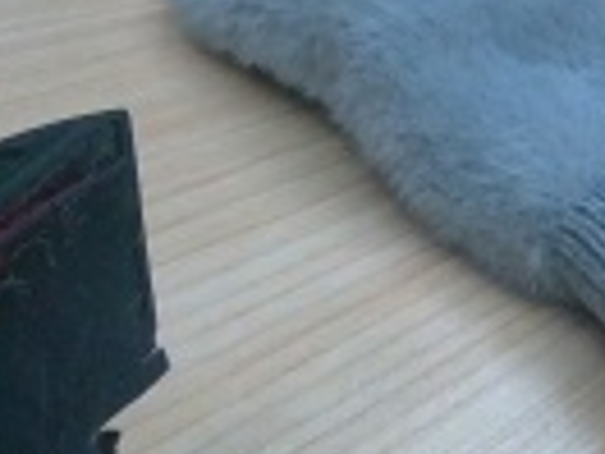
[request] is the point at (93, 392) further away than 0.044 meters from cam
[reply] yes
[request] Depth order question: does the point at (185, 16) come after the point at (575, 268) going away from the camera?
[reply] yes
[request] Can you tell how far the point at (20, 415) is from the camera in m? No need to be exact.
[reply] 0.08 meters
